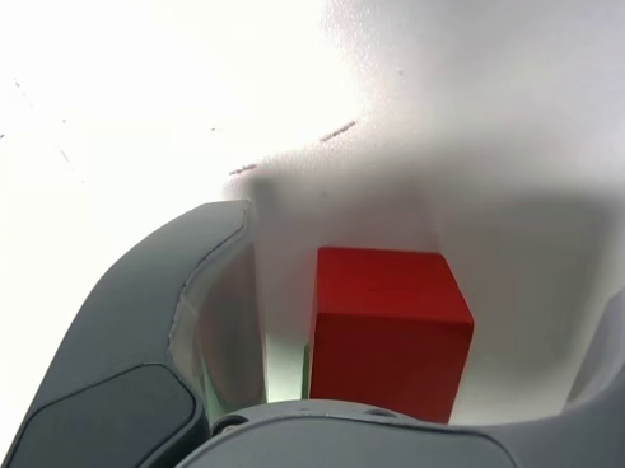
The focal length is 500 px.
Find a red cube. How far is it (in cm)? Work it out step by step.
Pixel: (393, 323)
Edges: (313, 328), (470, 340)
Span in the image = √((470 − 313)² + (340 − 328)²) = 157 px
Actual span ≈ 4.0 cm
Distance from the camera = focal length × actual span ÷ span in the image = 500 × 4.0 ÷ 157 = 12.7 cm
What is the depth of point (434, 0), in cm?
12.8
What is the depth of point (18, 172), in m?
0.165
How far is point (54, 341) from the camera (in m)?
0.198
